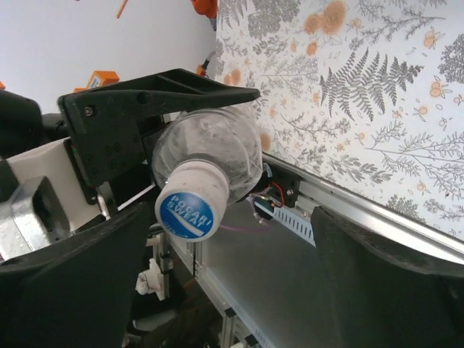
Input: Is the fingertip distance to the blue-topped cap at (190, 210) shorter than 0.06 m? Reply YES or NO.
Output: YES
